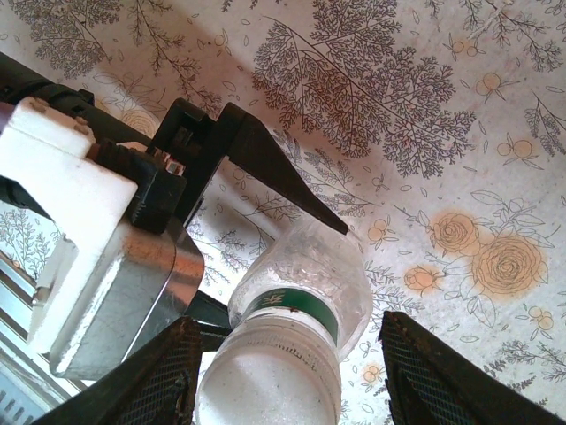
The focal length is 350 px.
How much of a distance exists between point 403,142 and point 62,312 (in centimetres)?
21.0

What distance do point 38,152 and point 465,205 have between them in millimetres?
233

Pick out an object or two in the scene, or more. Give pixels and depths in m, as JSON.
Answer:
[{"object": "whitish cap", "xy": [275, 381], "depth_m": 0.092}]

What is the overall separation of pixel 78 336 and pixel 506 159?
0.25 meters

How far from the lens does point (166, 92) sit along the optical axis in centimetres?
25.2

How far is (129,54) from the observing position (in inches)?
9.93

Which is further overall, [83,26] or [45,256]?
[45,256]

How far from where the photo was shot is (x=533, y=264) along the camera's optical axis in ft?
0.75

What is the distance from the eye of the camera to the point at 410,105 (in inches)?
8.90

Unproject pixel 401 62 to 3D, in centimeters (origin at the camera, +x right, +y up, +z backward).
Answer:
(7.6, 10.0, -22.3)

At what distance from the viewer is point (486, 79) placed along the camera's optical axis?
216 millimetres

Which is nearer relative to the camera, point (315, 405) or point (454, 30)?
point (315, 405)

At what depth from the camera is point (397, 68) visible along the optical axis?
224 millimetres

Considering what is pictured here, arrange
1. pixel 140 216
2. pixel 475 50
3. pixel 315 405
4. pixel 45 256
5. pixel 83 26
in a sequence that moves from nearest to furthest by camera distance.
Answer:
pixel 315 405
pixel 140 216
pixel 475 50
pixel 83 26
pixel 45 256

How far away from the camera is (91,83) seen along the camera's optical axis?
261 millimetres

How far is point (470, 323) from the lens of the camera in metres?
0.24

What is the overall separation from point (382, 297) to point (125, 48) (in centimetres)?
26.2

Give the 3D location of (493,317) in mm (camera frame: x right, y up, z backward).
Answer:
(145, -70, -237)
